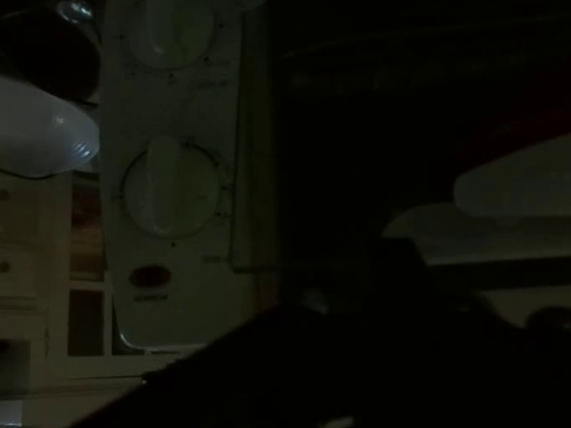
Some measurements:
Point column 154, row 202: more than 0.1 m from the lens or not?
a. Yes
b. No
a
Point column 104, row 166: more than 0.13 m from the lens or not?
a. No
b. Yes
b
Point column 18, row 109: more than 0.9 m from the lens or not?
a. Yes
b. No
b
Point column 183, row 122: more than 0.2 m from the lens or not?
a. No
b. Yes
b
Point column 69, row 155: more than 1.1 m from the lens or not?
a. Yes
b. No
b
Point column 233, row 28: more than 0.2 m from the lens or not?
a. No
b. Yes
b
